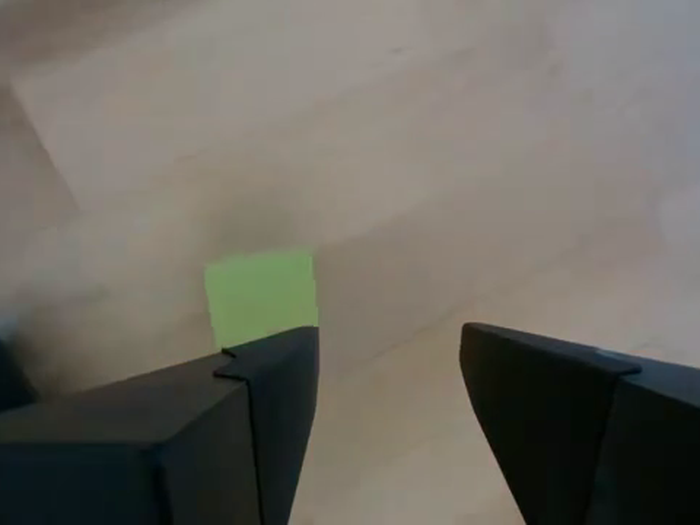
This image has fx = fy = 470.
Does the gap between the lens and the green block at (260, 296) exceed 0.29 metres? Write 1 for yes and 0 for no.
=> 0
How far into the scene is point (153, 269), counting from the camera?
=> Maybe 16.6 centimetres.
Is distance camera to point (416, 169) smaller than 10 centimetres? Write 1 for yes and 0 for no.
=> 0
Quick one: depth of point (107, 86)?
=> It's roughly 15.2 centimetres from the lens.
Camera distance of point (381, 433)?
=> 20.0 centimetres or so.
